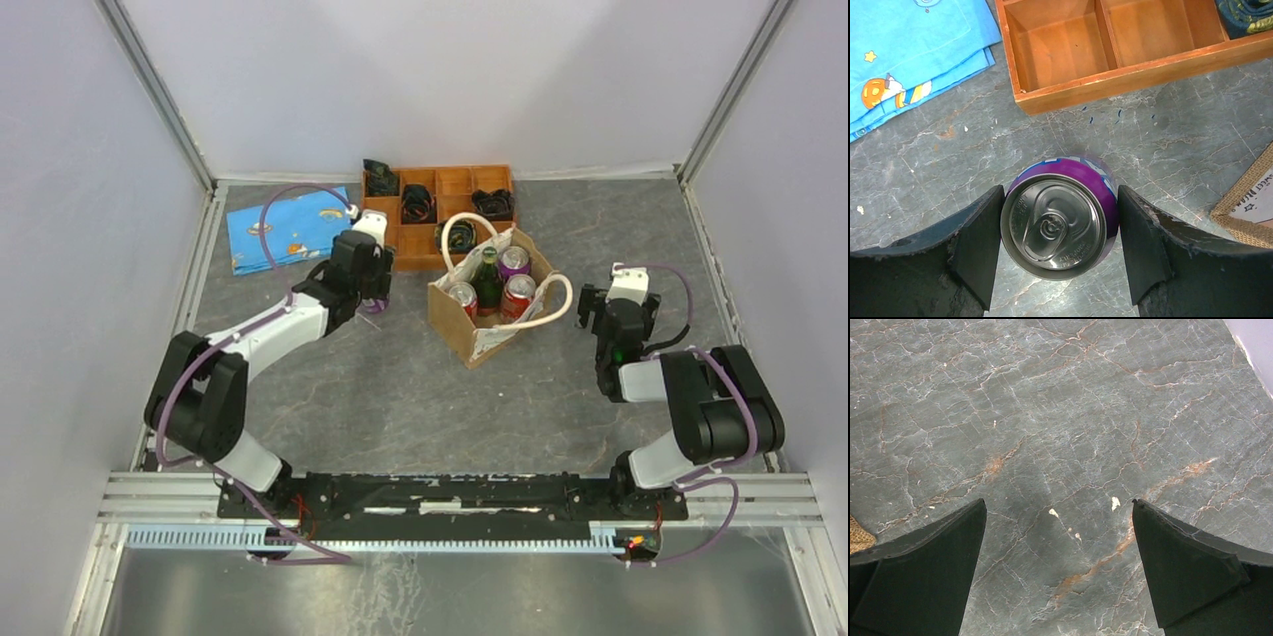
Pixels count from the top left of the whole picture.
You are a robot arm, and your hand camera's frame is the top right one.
width of the upright purple can at [1060, 225]: 59 mm
the upright purple can at [1060, 225] camera depth: 124 mm
